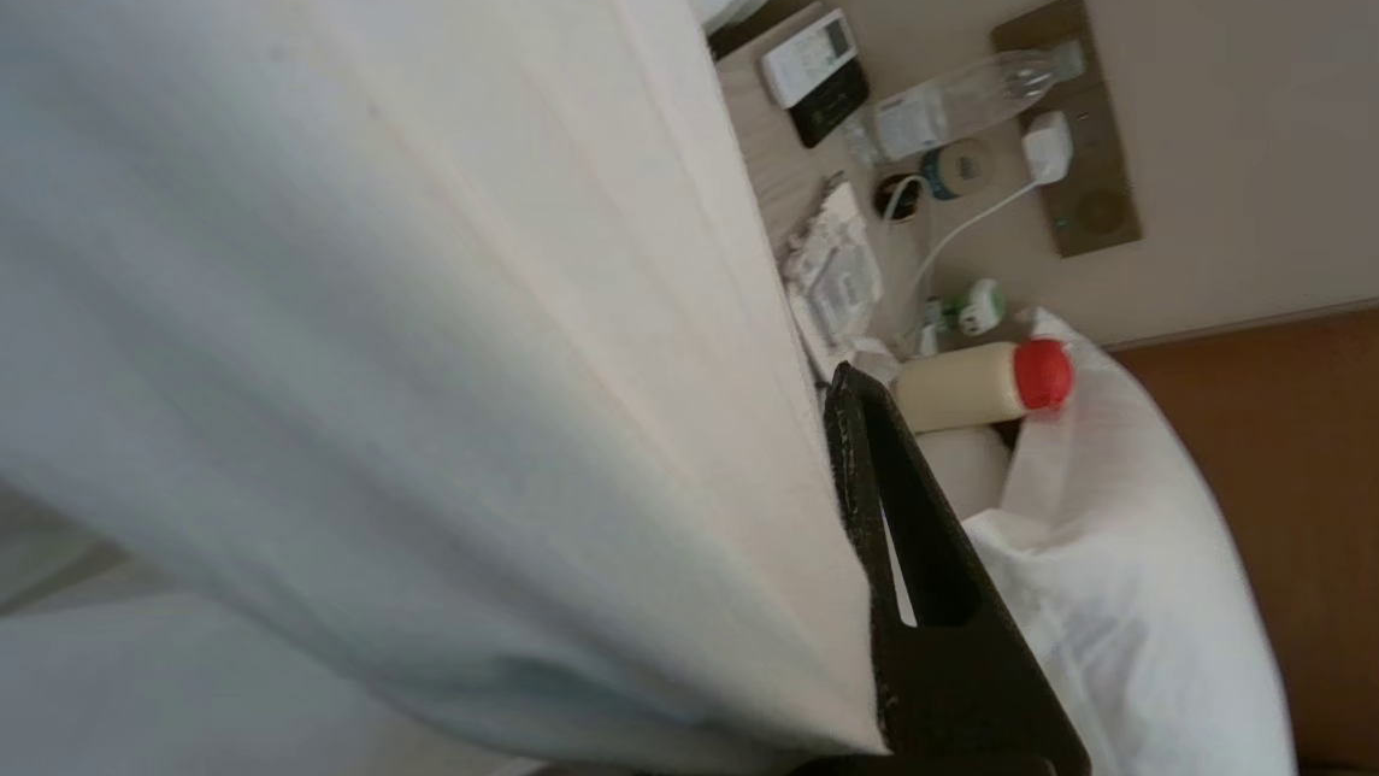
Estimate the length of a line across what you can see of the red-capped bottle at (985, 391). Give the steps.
Real size ≈ 8.4 cm
Endpoints: (976, 346), (993, 424)
Size in pixels = √((993 − 976)² + (424 − 346)²) = 80 px
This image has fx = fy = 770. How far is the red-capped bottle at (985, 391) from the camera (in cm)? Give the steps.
Distance = focal length × real size / size in pixels = 770 × 8.4 / 80 = 80.8 cm
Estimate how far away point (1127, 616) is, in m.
0.637
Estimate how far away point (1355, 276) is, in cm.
79.3
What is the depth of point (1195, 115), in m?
0.782
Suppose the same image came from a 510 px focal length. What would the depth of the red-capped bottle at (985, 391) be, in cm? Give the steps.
Distance = focal length × real size / size in pixels = 510 × 8.4 / 80 = 53.5 cm
